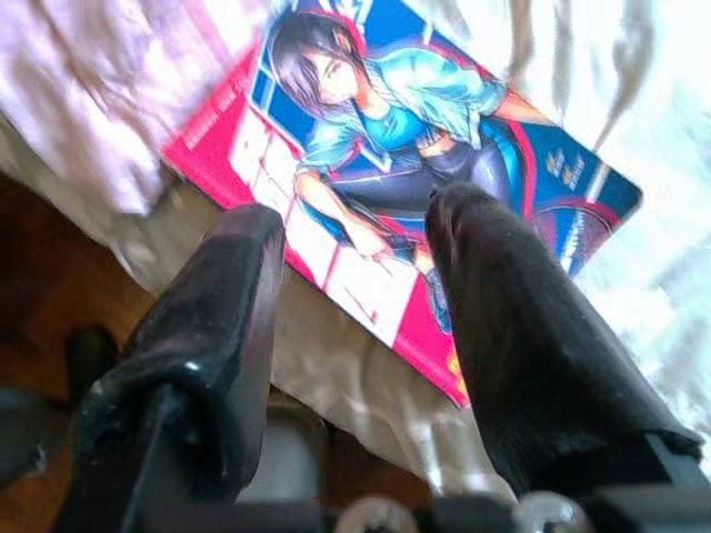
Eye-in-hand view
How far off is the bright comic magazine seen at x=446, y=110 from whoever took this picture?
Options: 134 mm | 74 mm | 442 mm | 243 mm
243 mm
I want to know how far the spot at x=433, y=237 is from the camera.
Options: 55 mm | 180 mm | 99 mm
99 mm
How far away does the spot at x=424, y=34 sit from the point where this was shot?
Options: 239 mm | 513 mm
239 mm
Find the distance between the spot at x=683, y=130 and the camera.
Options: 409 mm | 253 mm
253 mm
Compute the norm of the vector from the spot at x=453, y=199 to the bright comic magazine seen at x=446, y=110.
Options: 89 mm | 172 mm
172 mm
